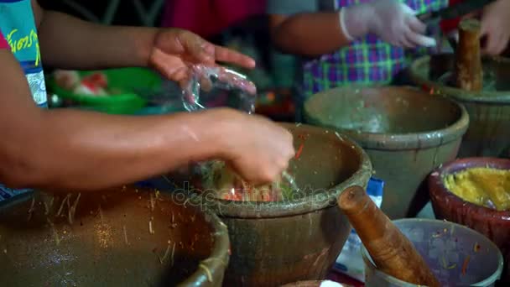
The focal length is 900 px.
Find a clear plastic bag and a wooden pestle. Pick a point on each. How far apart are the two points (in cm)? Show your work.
Clear plastic bag: at (219, 169), depth ≈ 129.5 cm
Wooden pestle: at (469, 56), depth ≈ 152.7 cm
Offset across the image ≈ 45.2 cm
Depth offset = 152.7 − 129.5 = 23.2 cm
Straight-line distance = √(offset across the image² + depth offset²) = √(45.2² + 23.2²) = 50.8 cm
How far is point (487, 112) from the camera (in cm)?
148.3
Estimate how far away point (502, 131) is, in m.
1.495
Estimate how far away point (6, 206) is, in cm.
108.3
